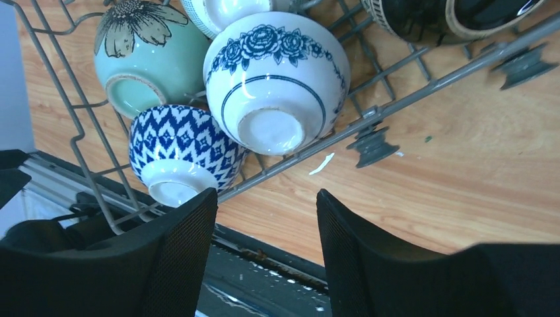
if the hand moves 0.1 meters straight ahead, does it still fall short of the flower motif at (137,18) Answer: yes
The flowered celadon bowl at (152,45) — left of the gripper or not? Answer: yes
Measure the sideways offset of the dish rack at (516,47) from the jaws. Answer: right: 0.119 meters
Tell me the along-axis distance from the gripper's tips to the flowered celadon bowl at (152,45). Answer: ~0.138 meters
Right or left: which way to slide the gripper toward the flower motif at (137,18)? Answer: left
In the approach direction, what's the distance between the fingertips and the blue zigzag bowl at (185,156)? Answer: ~0.072 meters
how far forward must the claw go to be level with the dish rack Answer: ~0.045 meters
